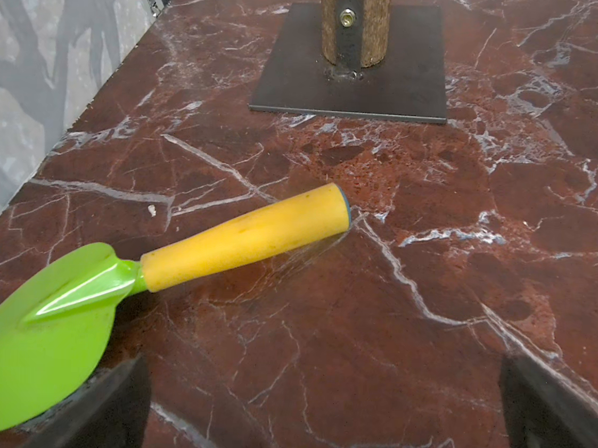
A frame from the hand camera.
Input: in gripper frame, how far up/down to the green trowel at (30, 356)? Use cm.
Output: down 4.5 centimetres
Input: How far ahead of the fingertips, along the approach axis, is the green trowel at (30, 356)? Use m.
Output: 0.040 metres
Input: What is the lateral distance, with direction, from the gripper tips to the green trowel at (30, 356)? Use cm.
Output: left 12.5 centimetres
